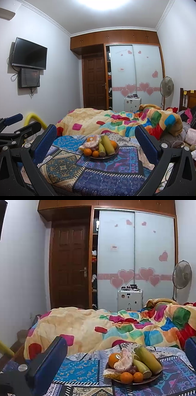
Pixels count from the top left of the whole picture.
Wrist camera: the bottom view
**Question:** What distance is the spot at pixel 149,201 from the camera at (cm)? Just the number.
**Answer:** 200.3

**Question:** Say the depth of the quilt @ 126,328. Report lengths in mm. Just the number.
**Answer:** 923

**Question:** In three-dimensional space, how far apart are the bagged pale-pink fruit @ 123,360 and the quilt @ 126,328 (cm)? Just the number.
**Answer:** 52.2

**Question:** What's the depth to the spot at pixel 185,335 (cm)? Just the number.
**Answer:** 71.6

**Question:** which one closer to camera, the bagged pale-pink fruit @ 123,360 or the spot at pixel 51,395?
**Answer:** spot at pixel 51,395

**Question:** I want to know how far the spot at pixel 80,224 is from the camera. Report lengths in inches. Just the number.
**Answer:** 105.1

